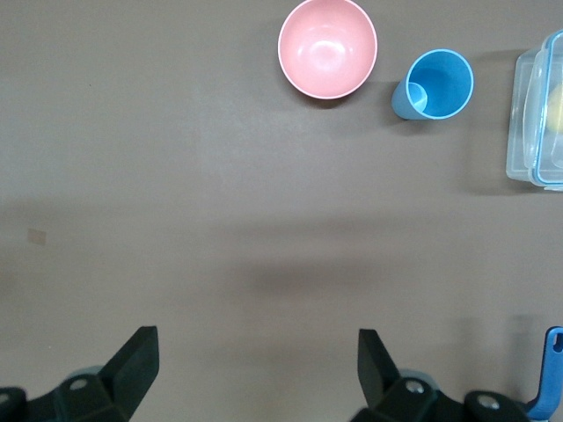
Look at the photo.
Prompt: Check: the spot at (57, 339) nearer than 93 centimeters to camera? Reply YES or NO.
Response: YES

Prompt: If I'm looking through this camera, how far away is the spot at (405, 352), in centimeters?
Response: around 57.3 centimeters

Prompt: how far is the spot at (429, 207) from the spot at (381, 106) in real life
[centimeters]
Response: around 17.8 centimeters

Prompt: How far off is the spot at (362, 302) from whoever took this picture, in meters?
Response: around 0.563 meters

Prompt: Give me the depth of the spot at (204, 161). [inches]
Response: around 21.2 inches

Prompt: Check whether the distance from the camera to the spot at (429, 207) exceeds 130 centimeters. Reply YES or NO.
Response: NO

